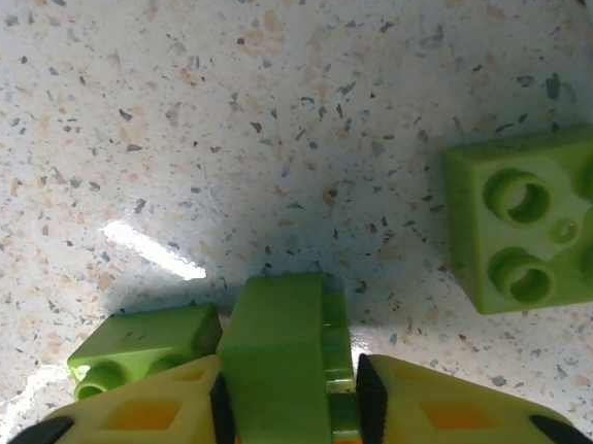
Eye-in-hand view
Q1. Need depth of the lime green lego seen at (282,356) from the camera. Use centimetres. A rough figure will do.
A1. 7 cm.

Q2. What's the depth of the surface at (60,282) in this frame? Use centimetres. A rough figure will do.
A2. 11 cm or so.

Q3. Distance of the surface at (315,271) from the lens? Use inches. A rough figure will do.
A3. Roughly 4 in from the viewpoint.

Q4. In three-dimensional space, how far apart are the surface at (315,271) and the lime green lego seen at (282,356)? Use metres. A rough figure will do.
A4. It comes to 0.03 m.

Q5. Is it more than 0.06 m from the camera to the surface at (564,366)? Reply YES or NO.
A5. YES.

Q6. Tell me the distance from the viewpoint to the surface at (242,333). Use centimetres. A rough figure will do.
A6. Its depth is about 8 cm.

